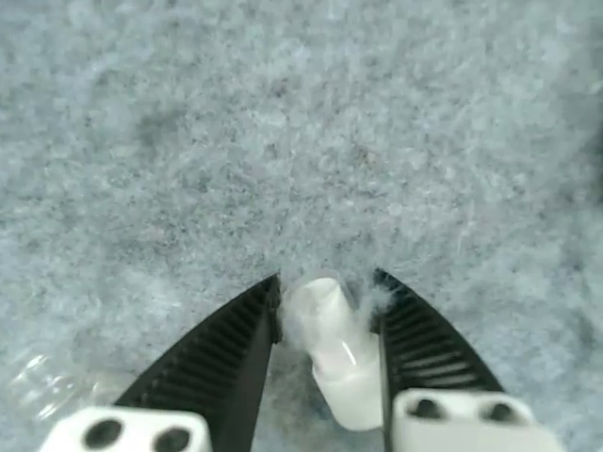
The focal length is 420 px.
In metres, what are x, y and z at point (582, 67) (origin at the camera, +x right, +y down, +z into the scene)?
(0.064, -0.036, 0.097)

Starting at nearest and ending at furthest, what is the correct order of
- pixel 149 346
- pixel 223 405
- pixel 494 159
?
pixel 223 405
pixel 494 159
pixel 149 346

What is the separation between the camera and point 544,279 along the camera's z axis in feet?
0.390

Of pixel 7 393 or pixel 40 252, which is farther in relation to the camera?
pixel 7 393

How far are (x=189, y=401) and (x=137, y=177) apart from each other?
5.6 cm

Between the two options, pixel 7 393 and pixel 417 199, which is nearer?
pixel 417 199

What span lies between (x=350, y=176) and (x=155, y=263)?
0.058 metres

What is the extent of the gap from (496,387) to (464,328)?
0.041 meters

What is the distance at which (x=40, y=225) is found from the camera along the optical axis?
11.4 centimetres

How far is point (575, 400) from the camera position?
137mm

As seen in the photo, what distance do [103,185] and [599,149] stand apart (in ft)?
0.407

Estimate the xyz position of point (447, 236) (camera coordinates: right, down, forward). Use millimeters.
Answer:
(39, 3, 114)

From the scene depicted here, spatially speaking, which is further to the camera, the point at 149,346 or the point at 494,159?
the point at 149,346

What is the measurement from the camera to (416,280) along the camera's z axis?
0.393 ft

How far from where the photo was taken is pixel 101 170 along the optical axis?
0.108 m

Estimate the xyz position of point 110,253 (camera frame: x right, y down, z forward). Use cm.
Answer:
(-5.2, 0.8, 11.7)

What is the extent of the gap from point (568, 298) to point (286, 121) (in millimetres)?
94

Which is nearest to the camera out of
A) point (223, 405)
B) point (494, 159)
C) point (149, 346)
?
point (223, 405)

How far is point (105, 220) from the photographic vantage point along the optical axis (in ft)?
0.371

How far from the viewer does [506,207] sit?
110 millimetres

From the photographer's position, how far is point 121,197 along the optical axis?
0.363 feet

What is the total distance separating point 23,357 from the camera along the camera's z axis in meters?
0.132
